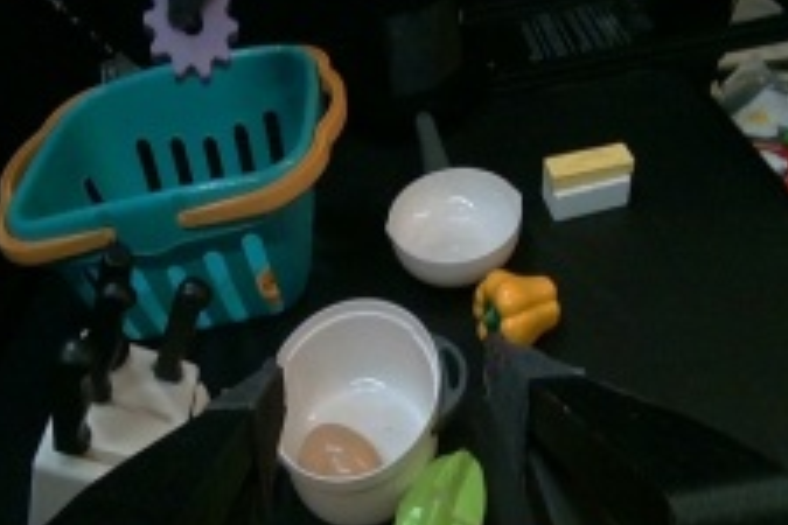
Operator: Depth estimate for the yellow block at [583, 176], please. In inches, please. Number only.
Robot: 19.5
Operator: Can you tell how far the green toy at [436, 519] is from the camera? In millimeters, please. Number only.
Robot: 314
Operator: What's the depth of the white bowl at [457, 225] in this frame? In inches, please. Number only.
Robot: 20.3
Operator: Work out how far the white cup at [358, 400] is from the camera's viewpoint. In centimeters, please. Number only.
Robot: 41.4
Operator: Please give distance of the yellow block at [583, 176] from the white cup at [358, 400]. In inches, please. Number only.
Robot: 10.1
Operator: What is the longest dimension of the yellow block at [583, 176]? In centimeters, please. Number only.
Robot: 7.7
